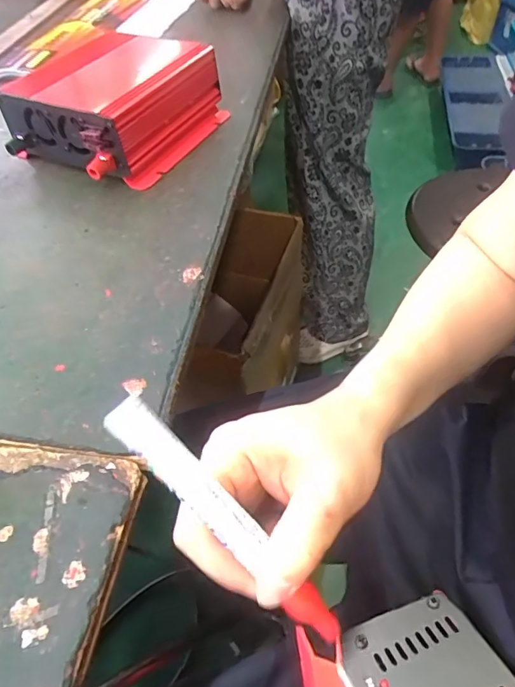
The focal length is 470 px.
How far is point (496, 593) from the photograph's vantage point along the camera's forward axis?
296 mm

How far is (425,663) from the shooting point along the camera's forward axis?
0.19 meters

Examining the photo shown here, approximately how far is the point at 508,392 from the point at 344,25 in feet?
2.04

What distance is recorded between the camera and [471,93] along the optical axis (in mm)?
1692

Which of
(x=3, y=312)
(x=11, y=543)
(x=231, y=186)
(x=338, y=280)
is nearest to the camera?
(x=11, y=543)

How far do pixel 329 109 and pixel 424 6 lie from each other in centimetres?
140.1

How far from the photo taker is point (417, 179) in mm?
1676

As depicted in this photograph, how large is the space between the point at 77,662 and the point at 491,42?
2467 mm

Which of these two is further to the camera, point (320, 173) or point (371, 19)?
point (320, 173)

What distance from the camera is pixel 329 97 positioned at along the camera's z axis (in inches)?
30.58

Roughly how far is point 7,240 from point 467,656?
415 millimetres

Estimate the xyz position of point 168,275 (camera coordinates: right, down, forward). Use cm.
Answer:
(-6.8, -5.2, 35.9)

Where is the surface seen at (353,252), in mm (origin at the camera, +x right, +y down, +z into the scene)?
(203, -192, 991)

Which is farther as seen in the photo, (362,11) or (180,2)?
(180,2)

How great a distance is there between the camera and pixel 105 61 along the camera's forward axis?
0.49 metres

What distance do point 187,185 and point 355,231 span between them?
0.60 metres

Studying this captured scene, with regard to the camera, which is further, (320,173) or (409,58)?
(409,58)

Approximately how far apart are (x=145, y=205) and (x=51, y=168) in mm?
116

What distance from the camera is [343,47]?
2.394ft

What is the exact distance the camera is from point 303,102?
2.613 ft

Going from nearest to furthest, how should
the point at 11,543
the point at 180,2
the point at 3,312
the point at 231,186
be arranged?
1. the point at 11,543
2. the point at 3,312
3. the point at 231,186
4. the point at 180,2

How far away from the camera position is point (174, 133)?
1.512 feet

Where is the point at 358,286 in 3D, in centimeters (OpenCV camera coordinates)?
(22.6, -12.8, 105.5)
